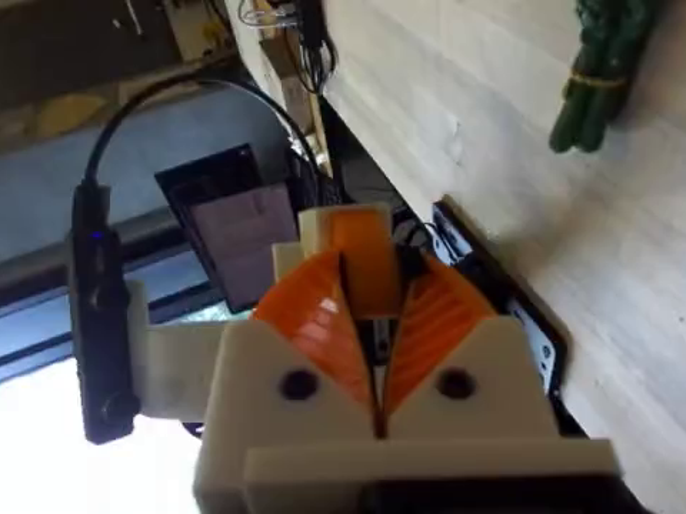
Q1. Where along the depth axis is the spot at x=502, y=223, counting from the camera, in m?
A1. 0.42 meters

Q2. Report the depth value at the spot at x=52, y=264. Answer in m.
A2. 3.18 meters

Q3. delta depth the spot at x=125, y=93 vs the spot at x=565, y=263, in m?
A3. 2.71 meters

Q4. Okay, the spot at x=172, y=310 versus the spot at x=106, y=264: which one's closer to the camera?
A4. The spot at x=106, y=264

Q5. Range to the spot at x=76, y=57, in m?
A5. 3.22 meters

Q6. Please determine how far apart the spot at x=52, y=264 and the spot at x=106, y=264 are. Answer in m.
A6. 3.28 meters

